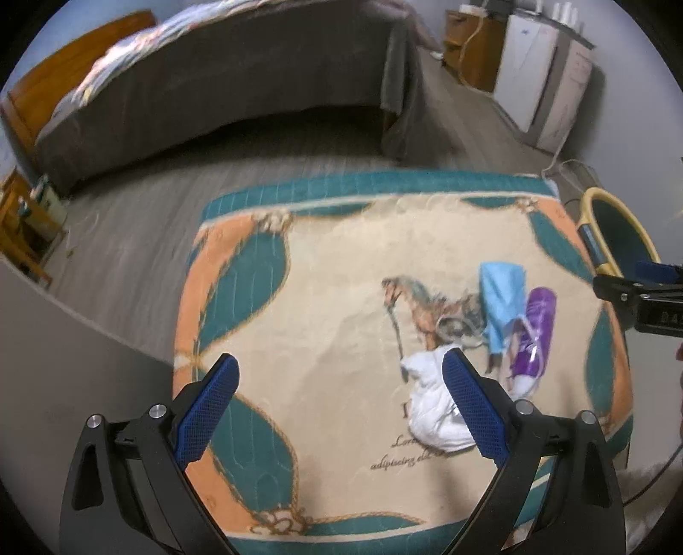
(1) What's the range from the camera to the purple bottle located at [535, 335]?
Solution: approx. 181 mm
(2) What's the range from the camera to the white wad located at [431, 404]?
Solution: approx. 177 mm
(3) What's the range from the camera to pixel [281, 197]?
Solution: approx. 287 mm
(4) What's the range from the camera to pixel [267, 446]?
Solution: approx. 173 mm
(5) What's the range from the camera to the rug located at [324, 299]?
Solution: approx. 237 mm
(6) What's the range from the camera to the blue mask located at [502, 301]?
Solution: approx. 196 mm
